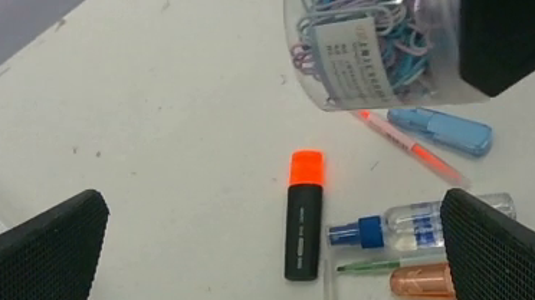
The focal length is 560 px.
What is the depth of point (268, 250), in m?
0.42
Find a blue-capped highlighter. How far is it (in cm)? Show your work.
Location: (450, 131)
Endpoints: (389, 114), (490, 143)
Size in the image = √((490 − 389)² + (143 − 114)²) = 105 px
True size ≈ 8.3 cm
Distance = focal length × true size / size in the image = 560 × 8.3 / 105 = 44.3 cm
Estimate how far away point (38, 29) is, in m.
0.67
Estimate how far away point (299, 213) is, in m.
0.42
